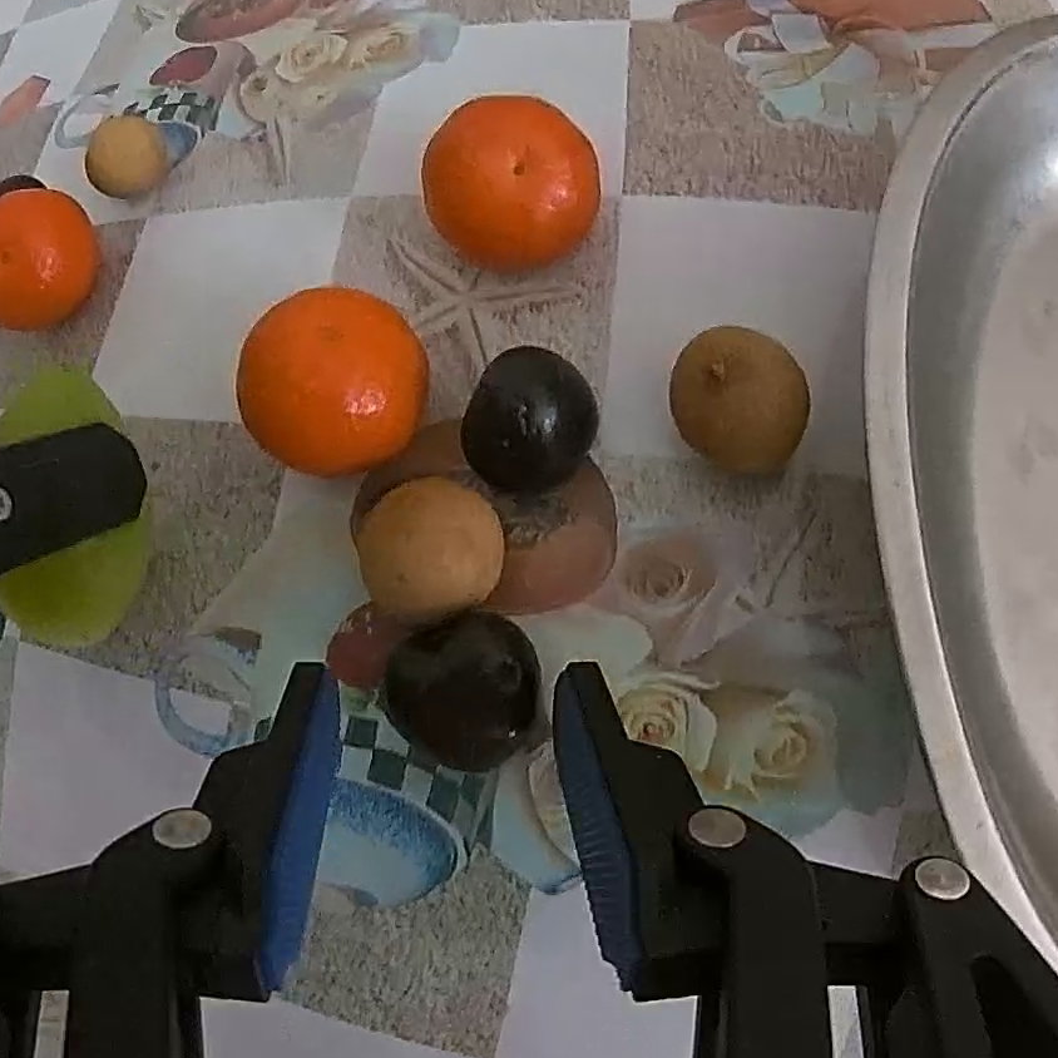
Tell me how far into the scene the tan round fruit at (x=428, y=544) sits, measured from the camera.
13.0 cm
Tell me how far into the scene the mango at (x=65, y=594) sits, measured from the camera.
13.2 cm
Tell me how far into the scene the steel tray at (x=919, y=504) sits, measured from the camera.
9.8 cm
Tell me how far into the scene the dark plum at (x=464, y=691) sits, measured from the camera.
12.3 cm
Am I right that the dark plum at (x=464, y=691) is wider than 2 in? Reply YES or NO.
NO
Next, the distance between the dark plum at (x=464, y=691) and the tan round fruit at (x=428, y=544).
2.5 cm
